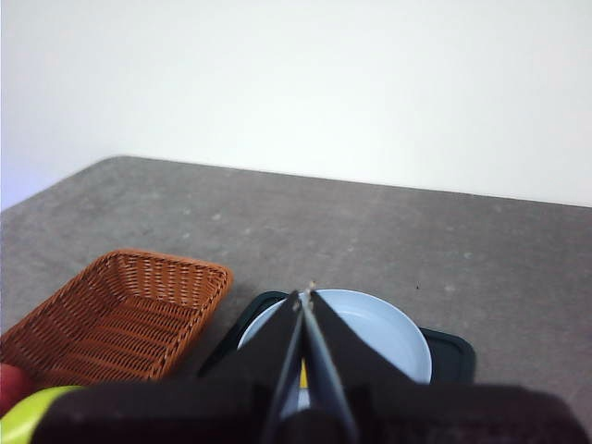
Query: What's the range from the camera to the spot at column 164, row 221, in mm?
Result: Approx. 756 millimeters
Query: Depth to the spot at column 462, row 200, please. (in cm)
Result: Approx. 74.3 centimeters
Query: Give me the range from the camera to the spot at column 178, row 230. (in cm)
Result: Approx. 72.4 centimeters
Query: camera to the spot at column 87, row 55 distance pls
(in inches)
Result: Approx. 36.4 inches
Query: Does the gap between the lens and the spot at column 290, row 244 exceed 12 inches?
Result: Yep
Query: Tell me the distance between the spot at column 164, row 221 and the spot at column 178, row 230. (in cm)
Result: Approx. 5.1 centimeters
